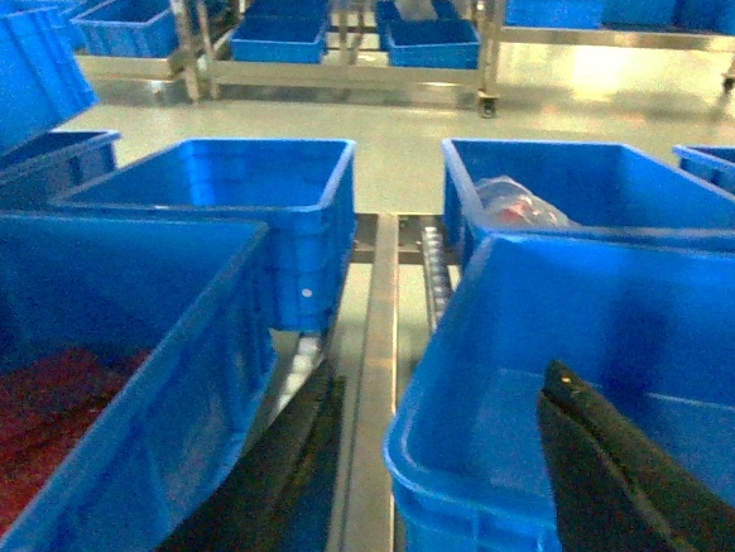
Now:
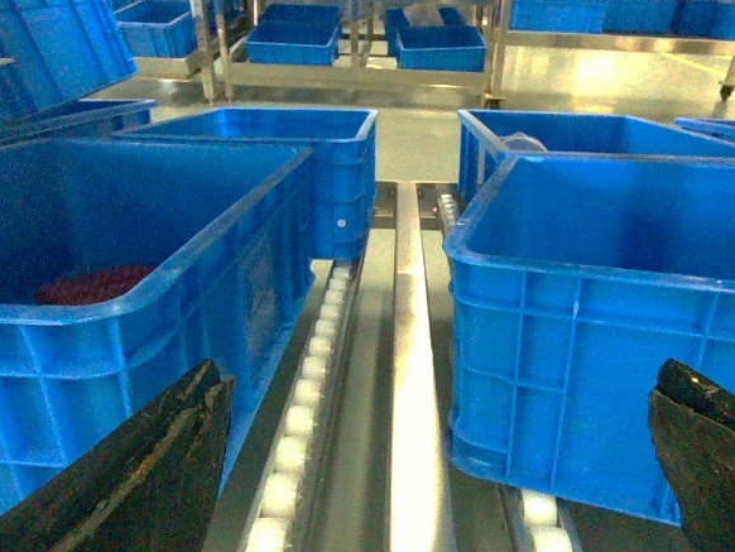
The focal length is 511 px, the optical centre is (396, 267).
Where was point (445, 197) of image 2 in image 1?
[429, 231]
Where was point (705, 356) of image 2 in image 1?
out of view
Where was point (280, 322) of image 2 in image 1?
[229, 436]
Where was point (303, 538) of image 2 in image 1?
out of view
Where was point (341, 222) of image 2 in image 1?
[307, 292]
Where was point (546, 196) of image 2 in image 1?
[528, 275]
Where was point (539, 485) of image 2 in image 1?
out of view
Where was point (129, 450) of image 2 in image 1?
on the gripper
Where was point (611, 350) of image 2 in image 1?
out of view
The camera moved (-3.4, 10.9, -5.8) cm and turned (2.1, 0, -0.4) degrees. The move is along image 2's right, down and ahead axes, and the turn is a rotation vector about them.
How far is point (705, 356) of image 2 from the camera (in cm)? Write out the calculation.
Match in image 1: out of view, so can't triangulate
Estimated depth ~ 26.0 cm
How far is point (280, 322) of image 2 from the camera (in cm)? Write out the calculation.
Match in image 1: (229, 436)
Lens distortion: small
Without the rotation = (229, 436) rotated by (-2.1, 0, 0.4) degrees = (226, 456)
Shift in y = 456 - 322 = 134 px
Pixels from centre = 456 - 267 = 189 px
Depth = (focal length * move down - pixels from centre * move ahead) / shift = (511 * 10.9 - 189 * (-5.8)) / 134 = (5569.9 - (-1096.2)) / 134 = 6666.1 / 134 = 49.7 cm
